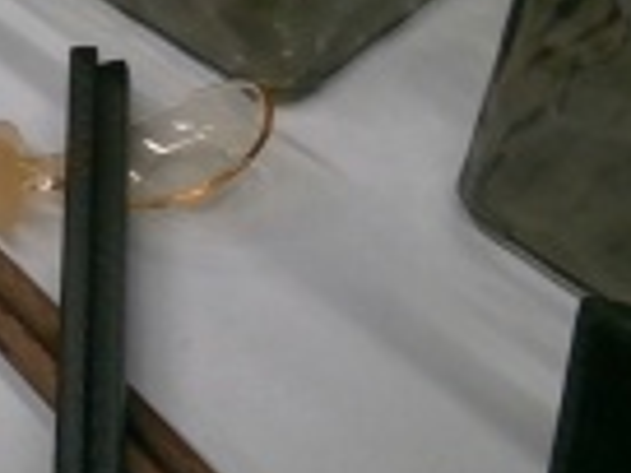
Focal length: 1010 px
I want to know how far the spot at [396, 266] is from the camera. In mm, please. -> 192 millimeters
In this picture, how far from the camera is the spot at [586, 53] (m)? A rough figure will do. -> 0.16 meters
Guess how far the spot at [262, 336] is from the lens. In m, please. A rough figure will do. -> 0.18 meters
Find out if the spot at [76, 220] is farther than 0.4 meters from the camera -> Nope
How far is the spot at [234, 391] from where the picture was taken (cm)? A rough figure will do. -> 17 centimeters
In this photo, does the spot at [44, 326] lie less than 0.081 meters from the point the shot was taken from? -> Nope
